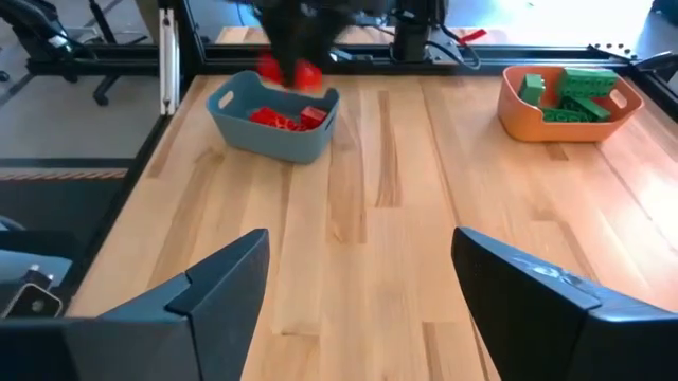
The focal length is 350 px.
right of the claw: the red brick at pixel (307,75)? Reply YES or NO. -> NO
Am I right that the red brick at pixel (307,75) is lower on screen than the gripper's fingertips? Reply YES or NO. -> NO
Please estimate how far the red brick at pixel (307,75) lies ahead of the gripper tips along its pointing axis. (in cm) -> About 26.5 centimeters
